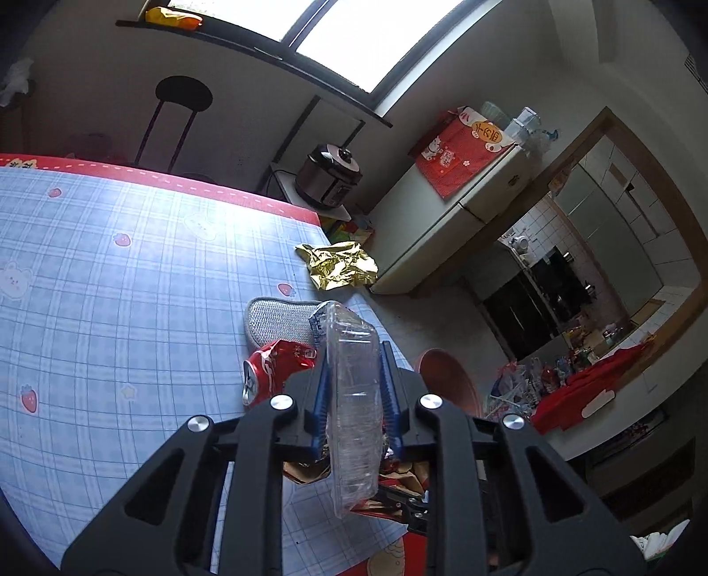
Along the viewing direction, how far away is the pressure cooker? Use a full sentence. The estimated depth of the pressure cooker from the camera is 1150 millimeters.
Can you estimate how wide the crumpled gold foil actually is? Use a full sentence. The physical width of the crumpled gold foil comes out to 130 millimeters.
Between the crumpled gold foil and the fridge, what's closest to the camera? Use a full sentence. Measured from the camera, the closer of the crumpled gold foil and the fridge is the crumpled gold foil.
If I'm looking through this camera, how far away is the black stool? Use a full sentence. In camera coordinates, the black stool has a depth of 647 millimeters.
